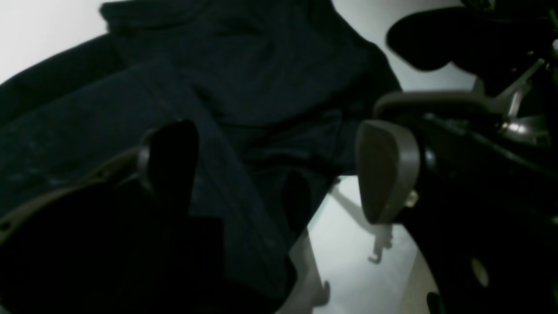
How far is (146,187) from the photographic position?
0.220ft

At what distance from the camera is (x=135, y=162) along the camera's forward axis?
0.219 feet

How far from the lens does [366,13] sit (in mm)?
307
